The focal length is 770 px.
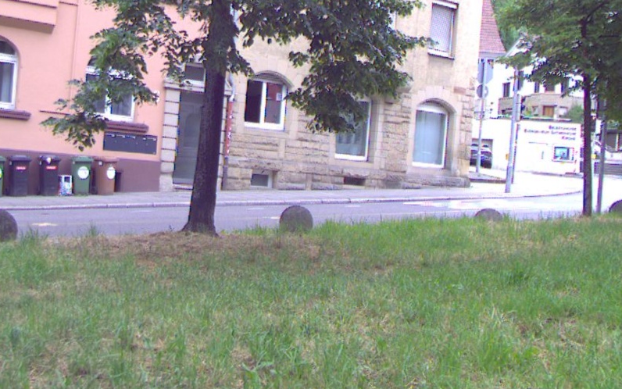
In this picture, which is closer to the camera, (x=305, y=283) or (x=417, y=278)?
(x=305, y=283)

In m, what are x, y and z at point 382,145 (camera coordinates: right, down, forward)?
(2.19, -1.51, 25.17)

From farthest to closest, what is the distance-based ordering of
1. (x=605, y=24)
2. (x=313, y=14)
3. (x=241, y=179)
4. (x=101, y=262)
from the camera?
(x=241, y=179)
(x=605, y=24)
(x=313, y=14)
(x=101, y=262)

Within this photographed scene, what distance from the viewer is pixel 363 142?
25.0 meters

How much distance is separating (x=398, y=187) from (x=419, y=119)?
4.95m

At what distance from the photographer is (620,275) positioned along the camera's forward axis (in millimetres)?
7946

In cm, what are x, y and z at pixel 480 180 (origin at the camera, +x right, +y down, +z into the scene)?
(561, -49, 2763)

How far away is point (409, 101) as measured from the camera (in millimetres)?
25690

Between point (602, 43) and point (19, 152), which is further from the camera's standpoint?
point (19, 152)

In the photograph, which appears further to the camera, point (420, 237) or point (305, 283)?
point (420, 237)

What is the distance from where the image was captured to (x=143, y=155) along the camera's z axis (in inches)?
769

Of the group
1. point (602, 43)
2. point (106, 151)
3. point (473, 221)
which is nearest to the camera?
point (473, 221)

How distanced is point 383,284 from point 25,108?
13.3 metres

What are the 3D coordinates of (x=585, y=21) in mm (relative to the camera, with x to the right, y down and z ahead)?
(4370, -2721, 13299)

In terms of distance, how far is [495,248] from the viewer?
942 centimetres

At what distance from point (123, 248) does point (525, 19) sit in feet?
32.6

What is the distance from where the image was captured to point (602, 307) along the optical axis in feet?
20.7

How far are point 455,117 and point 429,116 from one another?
0.85 metres

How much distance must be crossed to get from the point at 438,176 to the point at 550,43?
14.1 m

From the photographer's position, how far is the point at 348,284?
6348 mm

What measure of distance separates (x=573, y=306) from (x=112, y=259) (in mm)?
3630

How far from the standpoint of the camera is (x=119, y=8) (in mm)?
7121

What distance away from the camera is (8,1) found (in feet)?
55.3
